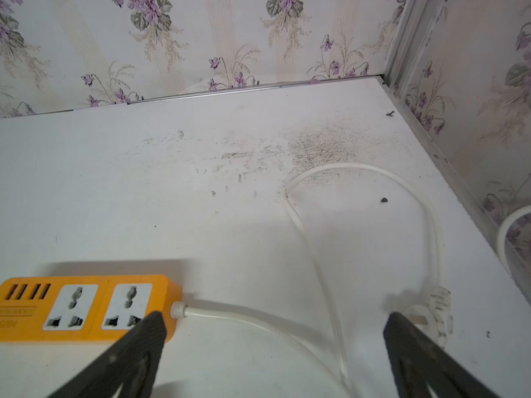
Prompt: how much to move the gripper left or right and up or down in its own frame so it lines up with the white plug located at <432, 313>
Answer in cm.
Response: 13.6 centimetres to the right; 7.6 centimetres down.

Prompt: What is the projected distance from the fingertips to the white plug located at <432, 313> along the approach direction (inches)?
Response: 2.6 inches.

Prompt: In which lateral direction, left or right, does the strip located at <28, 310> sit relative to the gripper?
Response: Left.

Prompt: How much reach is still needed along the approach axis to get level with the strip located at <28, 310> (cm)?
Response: 6.7 centimetres.

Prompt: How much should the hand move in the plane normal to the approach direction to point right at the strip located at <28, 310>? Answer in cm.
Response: 20.9 centimetres to the left; 7.9 centimetres down.

